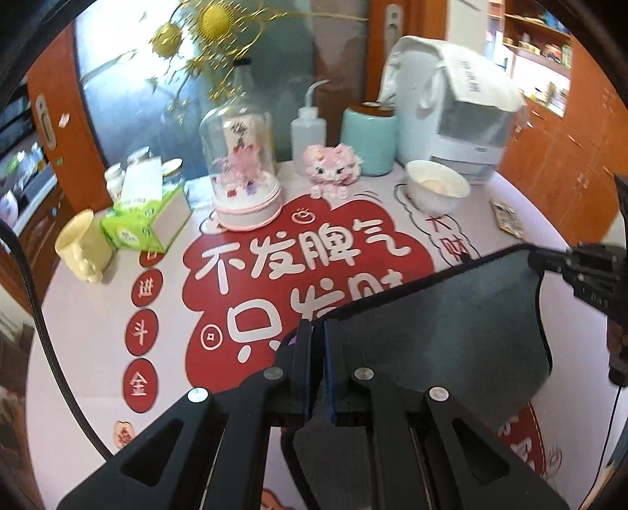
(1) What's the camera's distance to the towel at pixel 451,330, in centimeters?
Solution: 21.0 cm.
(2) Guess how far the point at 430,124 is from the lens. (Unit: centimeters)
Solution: 32.6 cm.
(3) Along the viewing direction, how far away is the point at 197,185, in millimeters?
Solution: 429 mm.
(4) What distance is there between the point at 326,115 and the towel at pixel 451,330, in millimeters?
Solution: 461 mm.
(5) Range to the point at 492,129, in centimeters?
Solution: 33.0 cm.
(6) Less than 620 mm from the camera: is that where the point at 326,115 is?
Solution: Yep.
